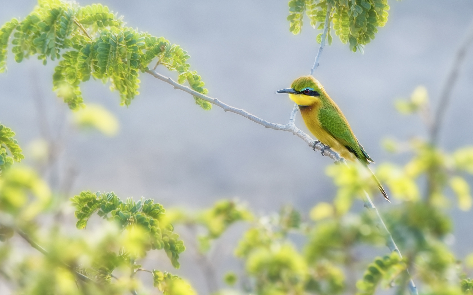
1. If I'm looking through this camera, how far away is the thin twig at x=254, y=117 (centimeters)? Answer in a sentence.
Relative to the camera, the thin twig at x=254, y=117 sits at a depth of 66.4 cm.
